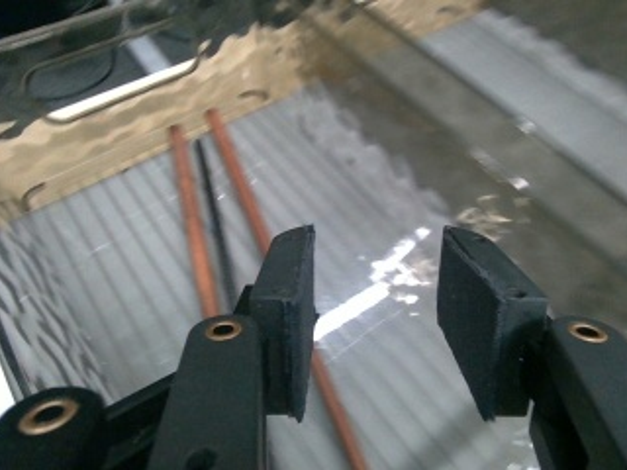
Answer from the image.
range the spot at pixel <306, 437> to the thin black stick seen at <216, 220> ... 11.5 centimeters.
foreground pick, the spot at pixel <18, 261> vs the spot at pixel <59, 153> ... The spot at pixel <18, 261>.
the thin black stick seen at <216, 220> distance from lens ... 22.5 centimeters.
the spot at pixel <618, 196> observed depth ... 13.8 centimeters.
